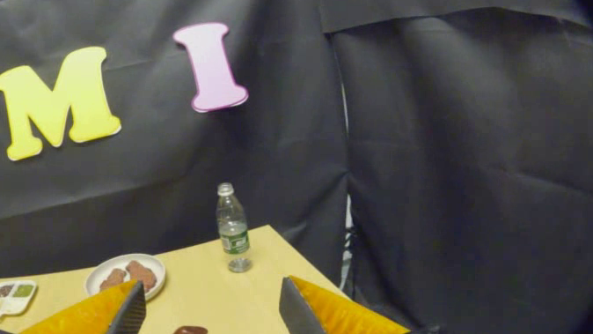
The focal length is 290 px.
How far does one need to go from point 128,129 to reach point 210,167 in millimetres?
269

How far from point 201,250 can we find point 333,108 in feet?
2.226

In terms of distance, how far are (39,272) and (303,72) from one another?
1.135 metres

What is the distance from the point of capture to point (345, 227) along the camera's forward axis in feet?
3.608

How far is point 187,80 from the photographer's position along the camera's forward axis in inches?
28.55

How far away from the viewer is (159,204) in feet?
2.385

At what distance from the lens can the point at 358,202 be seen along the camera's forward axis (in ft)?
3.414

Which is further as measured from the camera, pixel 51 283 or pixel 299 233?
pixel 299 233

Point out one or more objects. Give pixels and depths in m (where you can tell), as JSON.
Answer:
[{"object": "pale wood desk", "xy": [242, 292], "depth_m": 0.508}, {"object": "clear green-labelled bottle", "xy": [231, 228]}]

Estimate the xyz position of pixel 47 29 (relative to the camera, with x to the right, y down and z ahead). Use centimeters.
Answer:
(-67.1, -48.5, 48.2)

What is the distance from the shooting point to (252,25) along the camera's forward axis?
0.792 m

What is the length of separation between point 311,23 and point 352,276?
1.140m

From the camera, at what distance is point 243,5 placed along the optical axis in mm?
769

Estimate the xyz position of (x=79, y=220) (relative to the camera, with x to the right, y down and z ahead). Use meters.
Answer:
(-0.591, 0.174, 0.602)

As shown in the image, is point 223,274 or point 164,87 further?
point 164,87

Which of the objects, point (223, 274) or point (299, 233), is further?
point (299, 233)

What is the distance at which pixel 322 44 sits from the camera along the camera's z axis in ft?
3.043

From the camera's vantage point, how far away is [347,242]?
3.731ft
